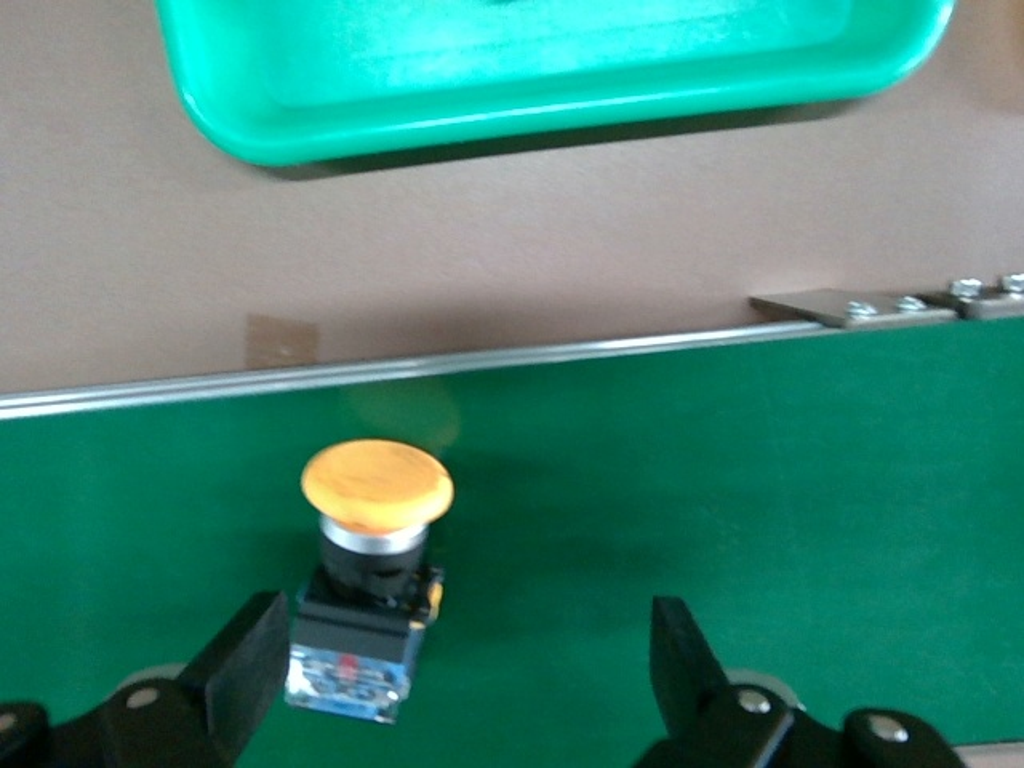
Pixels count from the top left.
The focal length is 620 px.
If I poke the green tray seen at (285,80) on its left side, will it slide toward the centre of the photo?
yes

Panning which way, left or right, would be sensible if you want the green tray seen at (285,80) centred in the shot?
left

